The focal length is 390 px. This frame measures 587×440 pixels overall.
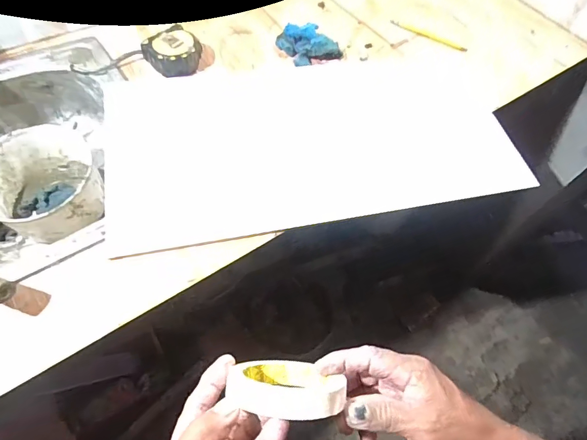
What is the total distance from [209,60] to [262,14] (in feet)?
0.54

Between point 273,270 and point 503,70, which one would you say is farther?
point 273,270

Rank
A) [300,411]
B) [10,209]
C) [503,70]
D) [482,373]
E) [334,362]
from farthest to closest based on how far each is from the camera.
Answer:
[482,373]
[503,70]
[10,209]
[334,362]
[300,411]

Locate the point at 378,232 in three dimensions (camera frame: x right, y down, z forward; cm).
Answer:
(31.7, 4.6, 147.3)

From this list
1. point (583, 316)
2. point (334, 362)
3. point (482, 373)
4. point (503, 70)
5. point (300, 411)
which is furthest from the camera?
point (583, 316)

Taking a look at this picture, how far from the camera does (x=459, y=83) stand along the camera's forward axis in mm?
678

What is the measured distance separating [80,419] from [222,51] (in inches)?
43.21

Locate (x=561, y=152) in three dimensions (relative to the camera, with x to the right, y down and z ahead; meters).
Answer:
(0.657, -0.164, 0.965)

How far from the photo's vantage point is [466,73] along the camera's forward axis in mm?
689

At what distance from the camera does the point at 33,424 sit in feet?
3.28

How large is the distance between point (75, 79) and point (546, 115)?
1.00 metres

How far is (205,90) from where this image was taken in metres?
0.65

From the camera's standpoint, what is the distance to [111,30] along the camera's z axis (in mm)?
693

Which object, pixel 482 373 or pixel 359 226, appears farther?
pixel 359 226

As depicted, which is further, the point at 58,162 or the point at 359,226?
the point at 359,226

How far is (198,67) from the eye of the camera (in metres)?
0.66

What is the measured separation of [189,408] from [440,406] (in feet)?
0.65

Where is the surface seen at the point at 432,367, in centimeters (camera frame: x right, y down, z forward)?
(11.5, 12.1, 32.4)

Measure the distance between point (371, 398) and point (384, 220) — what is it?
1201 mm

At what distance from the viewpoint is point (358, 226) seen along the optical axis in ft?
4.84

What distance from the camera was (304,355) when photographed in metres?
1.38

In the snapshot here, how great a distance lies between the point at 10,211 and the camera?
624mm

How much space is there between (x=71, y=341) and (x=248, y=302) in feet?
3.23
